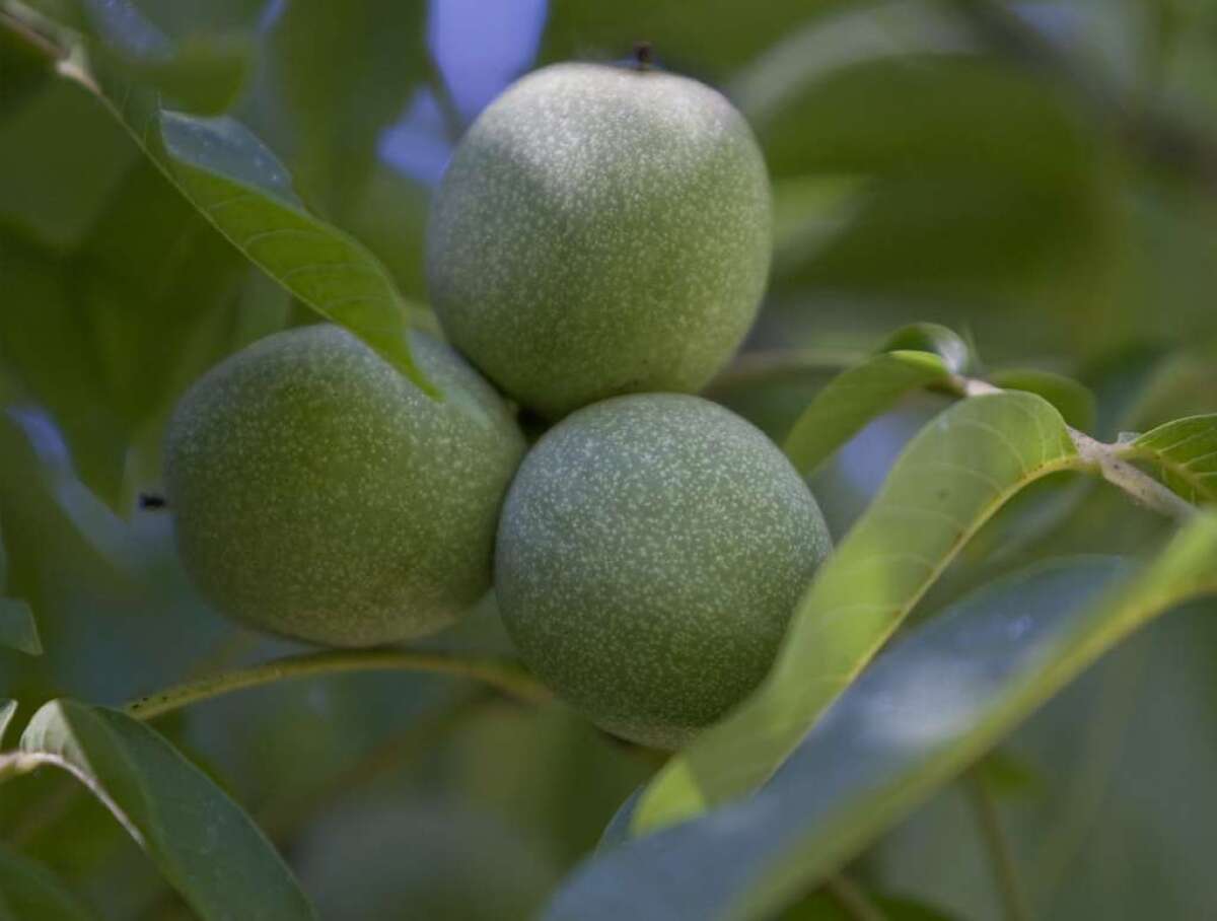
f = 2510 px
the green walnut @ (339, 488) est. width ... 4.2 cm.
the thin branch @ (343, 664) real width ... 0.3 cm.
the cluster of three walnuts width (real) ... 8.8 cm.
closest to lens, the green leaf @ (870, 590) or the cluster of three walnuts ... The green leaf.
